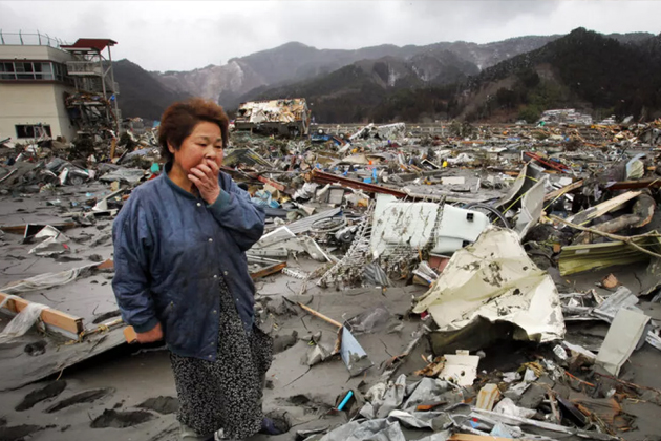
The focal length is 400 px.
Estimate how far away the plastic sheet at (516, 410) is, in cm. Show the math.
Opposite edges: (497, 402), (530, 418)
True size ≈ 21.2 cm
Size in the image = √((530 − 497)² + (418 − 402)²) = 37 px
Distance from the camera = focal length × true size / size in the image = 400 × 21.2 / 37 = 229.2 cm
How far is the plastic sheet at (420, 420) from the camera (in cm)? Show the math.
Opposite edges: (388, 416), (452, 422)
True size ≈ 35.2 cm
Size in the image = √((452 − 388)² + (422 − 416)²) = 64 px
Distance from the camera = focal length × true size / size in the image = 400 × 35.2 / 64 = 220.0 cm
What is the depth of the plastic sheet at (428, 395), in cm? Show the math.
Opposite edges: (402, 405), (463, 397)
True size ≈ 39.2 cm
Size in the image = √((463 − 402)² + (405 − 397)²) = 62 px
Distance from the camera = focal length × true size / size in the image = 400 × 39.2 / 62 = 252.9 cm
